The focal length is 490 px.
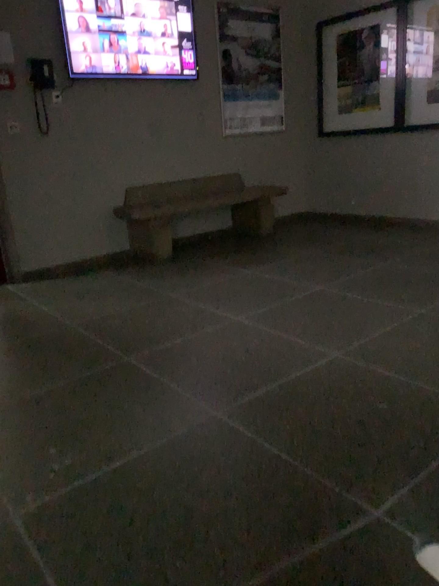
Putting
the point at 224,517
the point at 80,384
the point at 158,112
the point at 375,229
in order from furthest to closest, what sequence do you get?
1. the point at 375,229
2. the point at 158,112
3. the point at 80,384
4. the point at 224,517

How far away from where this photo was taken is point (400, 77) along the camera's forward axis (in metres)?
4.46

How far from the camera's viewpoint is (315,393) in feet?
6.10

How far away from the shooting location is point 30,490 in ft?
4.69

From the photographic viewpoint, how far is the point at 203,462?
150 cm

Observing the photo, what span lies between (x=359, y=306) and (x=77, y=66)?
288cm

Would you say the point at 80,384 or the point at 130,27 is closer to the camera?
the point at 80,384

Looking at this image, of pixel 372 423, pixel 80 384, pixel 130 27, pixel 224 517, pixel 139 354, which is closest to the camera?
pixel 224 517

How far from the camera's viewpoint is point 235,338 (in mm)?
2418

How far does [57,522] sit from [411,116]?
439cm

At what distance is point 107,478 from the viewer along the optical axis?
1461 millimetres

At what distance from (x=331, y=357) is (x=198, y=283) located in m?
1.41

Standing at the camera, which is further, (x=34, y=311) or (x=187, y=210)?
(x=187, y=210)

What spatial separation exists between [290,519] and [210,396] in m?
0.70

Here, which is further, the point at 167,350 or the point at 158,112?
the point at 158,112

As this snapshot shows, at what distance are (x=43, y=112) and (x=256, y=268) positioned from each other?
2029mm

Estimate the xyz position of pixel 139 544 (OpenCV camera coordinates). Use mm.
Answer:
(-196, 641, 1210)

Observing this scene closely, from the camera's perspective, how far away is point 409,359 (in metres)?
2.07

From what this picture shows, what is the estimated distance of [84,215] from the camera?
4125 mm

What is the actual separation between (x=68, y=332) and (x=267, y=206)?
2.70m

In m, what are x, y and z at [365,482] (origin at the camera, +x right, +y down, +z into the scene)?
(0.41, 0.55, 1.37)

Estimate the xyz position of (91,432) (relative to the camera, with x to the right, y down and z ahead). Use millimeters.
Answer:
(-447, 514, 1714)

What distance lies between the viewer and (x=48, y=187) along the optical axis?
3887 mm
